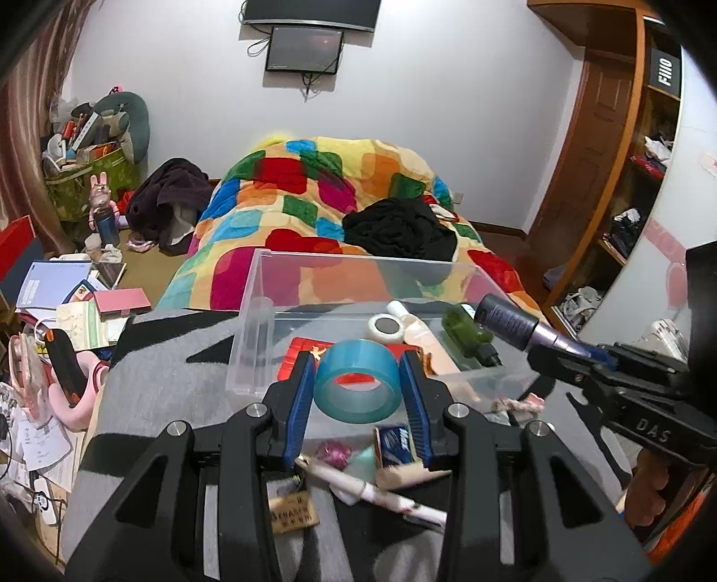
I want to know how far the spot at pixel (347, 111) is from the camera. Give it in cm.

The camera is 139.3 cm from the spot at pixel (347, 111).

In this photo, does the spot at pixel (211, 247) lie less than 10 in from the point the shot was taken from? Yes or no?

no

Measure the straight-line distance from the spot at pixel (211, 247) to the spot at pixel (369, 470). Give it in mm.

Somewhere around 514 mm.

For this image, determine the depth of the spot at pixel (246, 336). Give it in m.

The depth is 0.169 m.

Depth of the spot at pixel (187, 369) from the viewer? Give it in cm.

Roughly 19.7 cm from the viewpoint.

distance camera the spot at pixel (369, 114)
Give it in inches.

Close to 56.1 in.

